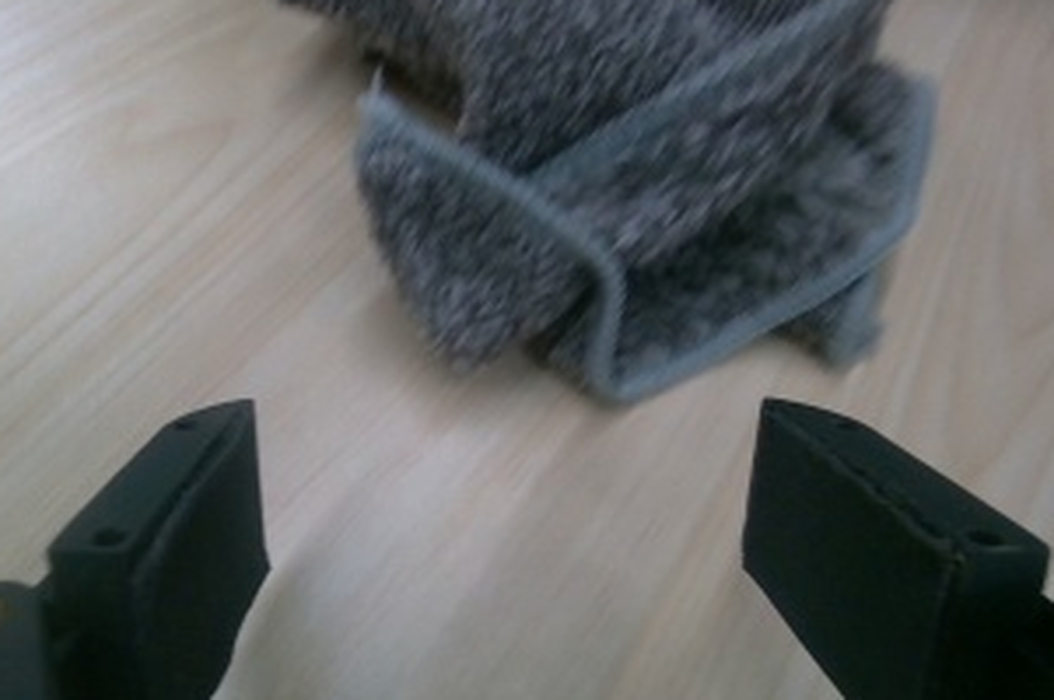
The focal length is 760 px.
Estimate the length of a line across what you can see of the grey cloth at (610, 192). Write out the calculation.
Actual span: about 10.2 cm
Opposite edges: (365, 192), (915, 192)
Span in pixels = 915 - 365 = 550 px
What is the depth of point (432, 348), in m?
0.141
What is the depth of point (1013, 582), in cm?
6.5
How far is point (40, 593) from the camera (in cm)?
6.5
